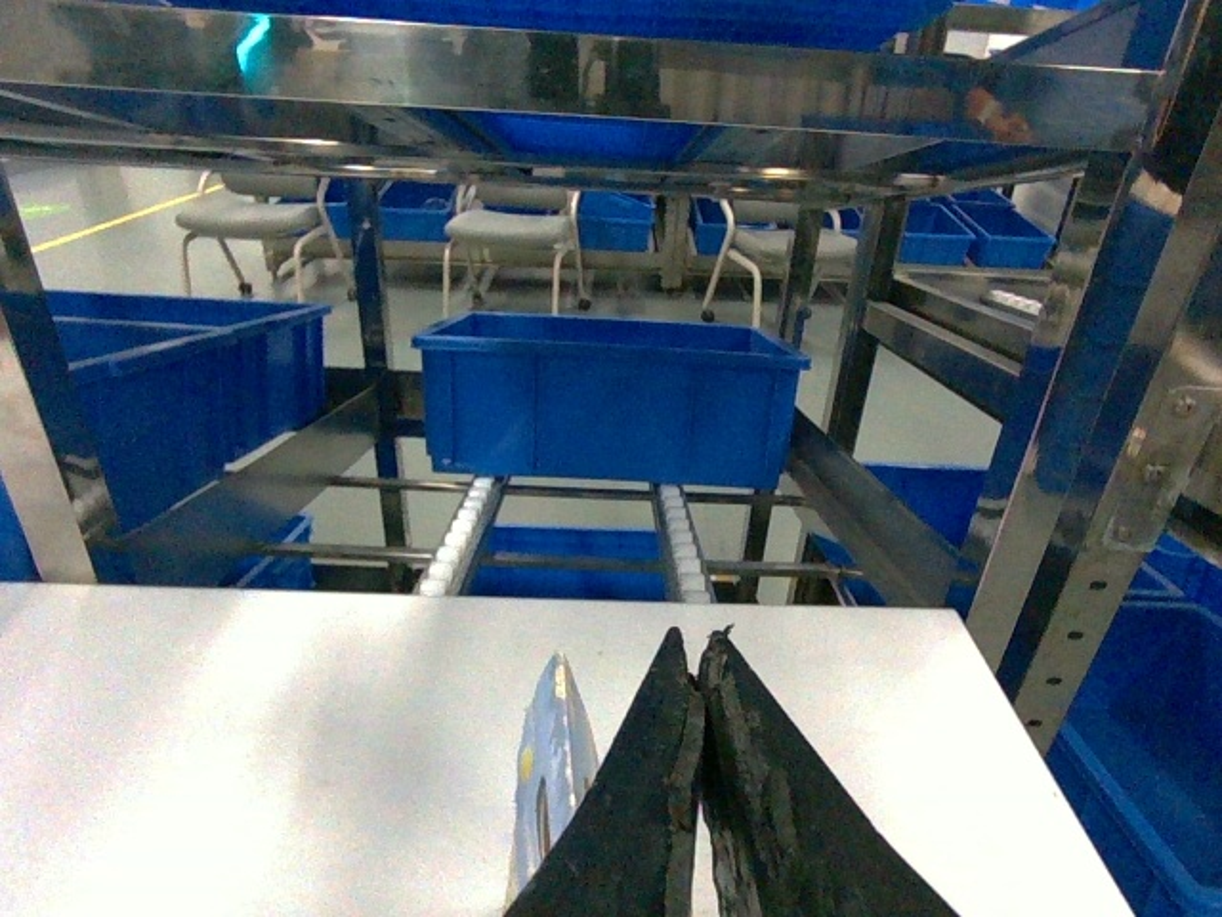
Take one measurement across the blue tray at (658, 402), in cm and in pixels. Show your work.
Physical size ≈ 44.1 cm
Edge pixels: (424, 390), (792, 409)
Apparent size = √((792 - 424)² + (409 - 390)²) = 368 px
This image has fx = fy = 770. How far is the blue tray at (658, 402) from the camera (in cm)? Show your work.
Depth = focal length · physical size / apparent size = 770 · 44.1 / 368 = 92.3 cm
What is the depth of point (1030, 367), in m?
0.480
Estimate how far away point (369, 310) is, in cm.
114.9
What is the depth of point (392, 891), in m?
0.343
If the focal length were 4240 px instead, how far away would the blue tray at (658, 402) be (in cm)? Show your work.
Depth = focal length · physical size / apparent size = 4240 · 44.1 / 368 = 508.1 cm
